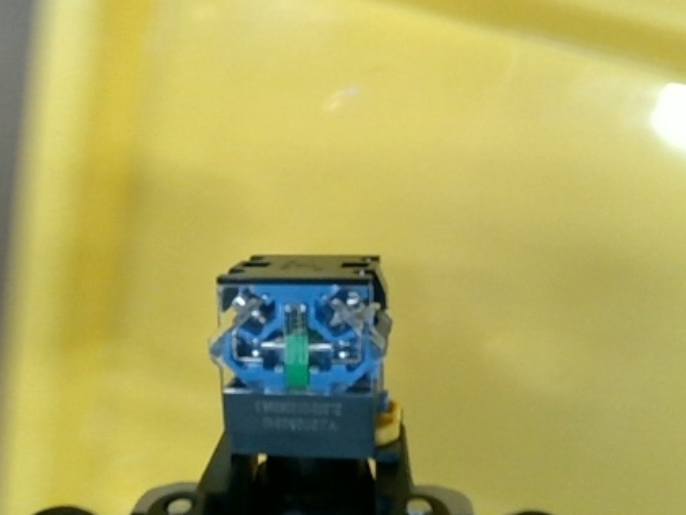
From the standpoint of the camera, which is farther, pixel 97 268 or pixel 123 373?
pixel 123 373

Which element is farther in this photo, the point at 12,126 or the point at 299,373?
the point at 12,126

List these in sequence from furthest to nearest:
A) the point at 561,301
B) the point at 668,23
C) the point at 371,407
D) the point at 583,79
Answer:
the point at 561,301 → the point at 583,79 → the point at 668,23 → the point at 371,407

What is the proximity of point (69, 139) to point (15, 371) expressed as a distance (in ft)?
0.279

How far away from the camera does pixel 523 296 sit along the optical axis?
235 mm

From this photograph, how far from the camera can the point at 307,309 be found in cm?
13.1

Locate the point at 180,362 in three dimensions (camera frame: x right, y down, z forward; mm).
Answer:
(-63, 40, 248)

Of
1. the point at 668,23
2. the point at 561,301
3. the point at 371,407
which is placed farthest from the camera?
the point at 561,301

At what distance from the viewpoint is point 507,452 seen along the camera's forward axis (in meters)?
0.255

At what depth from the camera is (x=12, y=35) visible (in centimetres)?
21.5

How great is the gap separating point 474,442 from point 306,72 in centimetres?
15.7

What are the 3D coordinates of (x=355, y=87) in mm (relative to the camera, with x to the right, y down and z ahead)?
(4, -59, 216)

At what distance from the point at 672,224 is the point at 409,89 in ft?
0.353

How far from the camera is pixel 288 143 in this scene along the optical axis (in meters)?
0.222

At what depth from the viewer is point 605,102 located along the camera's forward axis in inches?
8.39

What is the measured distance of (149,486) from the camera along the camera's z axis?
265 millimetres

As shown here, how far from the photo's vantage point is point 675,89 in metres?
0.211

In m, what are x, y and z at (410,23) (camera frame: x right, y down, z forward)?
(0.023, -0.079, 0.209)

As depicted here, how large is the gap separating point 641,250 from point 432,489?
14.4cm

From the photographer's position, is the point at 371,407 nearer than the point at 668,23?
Yes

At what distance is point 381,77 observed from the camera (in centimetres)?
21.4

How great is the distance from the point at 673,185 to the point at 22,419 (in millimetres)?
246

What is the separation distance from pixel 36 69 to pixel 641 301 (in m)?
0.233
